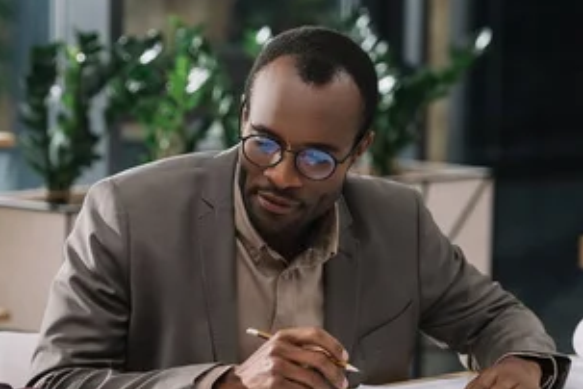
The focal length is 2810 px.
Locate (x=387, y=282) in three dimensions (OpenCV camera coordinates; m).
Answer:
(0.16, 0.15, 4.79)

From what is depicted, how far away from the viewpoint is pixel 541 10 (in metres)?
11.1

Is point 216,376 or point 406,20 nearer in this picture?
point 216,376

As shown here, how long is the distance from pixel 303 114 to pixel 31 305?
2.96 metres

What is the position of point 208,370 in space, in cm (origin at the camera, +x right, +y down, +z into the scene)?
(-12, 26, 411)

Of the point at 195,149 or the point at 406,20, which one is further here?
the point at 406,20

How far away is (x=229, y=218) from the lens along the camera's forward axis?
4598 millimetres

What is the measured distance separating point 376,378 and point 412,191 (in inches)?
15.5

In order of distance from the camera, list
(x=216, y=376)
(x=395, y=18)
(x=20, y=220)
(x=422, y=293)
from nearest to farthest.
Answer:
(x=216, y=376)
(x=422, y=293)
(x=20, y=220)
(x=395, y=18)

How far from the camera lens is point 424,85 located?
857cm

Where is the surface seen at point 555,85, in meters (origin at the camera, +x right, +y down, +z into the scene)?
(1.05, -0.43, 11.27)

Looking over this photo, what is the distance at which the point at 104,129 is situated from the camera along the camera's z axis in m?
8.04

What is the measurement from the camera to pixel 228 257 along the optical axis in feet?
15.0

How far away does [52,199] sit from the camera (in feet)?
24.8

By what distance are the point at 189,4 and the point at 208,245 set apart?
15.9 ft

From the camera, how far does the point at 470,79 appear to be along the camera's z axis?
10954 millimetres

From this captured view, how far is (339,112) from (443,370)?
5692mm

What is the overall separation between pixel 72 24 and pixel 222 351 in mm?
4165

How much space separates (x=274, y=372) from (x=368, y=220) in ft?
2.77

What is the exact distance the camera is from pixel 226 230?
15.0 ft

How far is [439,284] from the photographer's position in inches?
193

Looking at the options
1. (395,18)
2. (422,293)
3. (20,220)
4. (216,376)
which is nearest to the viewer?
(216,376)

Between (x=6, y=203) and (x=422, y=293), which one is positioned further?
(x=6, y=203)
